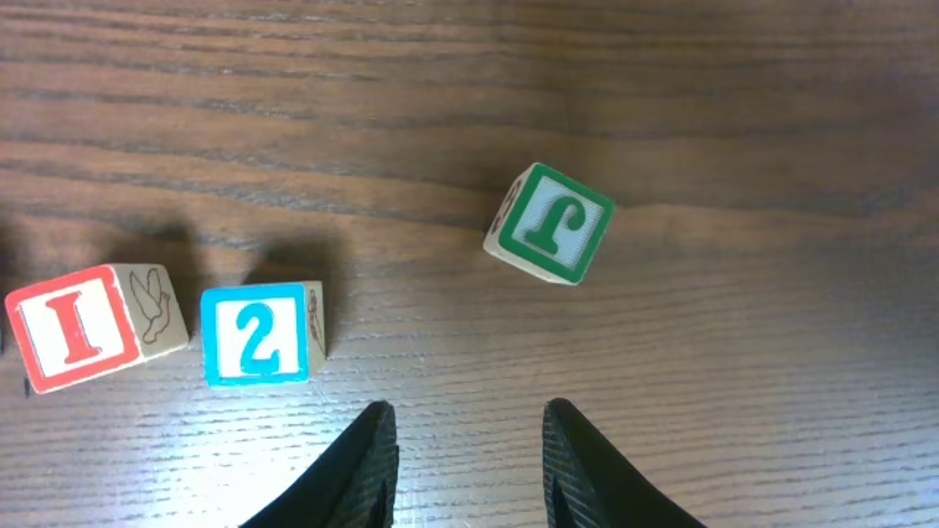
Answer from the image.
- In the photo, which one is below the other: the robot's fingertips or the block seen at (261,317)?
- the robot's fingertips
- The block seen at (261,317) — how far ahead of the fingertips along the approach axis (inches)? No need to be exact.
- about 2 in
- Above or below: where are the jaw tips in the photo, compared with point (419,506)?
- above
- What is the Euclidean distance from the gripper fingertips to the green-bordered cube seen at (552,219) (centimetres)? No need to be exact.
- about 8 cm
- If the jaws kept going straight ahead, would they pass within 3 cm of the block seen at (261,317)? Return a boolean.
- false
